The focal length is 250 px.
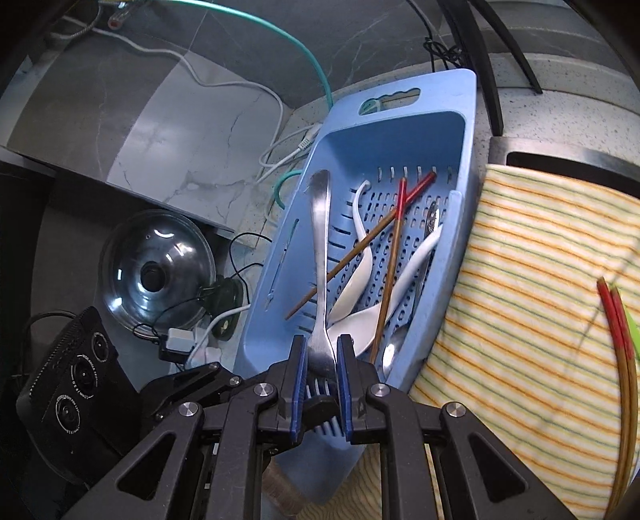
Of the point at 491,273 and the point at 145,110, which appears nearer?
the point at 491,273

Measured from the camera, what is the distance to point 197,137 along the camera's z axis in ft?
1.159

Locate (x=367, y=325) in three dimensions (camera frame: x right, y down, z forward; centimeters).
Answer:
(4.2, 4.3, 21.9)

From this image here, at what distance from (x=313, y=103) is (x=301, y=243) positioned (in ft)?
1.091

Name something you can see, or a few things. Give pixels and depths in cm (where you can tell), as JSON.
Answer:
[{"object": "metal spoon", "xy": [394, 352]}, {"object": "striped cloth", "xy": [532, 280], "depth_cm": 11.9}, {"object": "blue basket", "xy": [460, 116], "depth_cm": 13.3}]

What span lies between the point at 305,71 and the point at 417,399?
483 millimetres

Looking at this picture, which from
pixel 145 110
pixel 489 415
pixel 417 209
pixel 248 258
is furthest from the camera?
pixel 248 258

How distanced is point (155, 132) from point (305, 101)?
0.970 feet

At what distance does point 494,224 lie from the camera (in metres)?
0.145

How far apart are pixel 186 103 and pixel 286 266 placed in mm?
371

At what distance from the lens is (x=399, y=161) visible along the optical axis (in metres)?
0.238

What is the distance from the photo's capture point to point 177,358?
1.468ft

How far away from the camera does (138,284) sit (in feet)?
1.569

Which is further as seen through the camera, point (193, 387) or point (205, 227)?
point (205, 227)

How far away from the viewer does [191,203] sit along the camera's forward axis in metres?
0.386

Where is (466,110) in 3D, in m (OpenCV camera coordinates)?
(0.107, -0.124, 0.128)

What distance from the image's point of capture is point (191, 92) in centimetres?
31.2

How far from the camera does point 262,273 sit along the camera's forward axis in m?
0.257
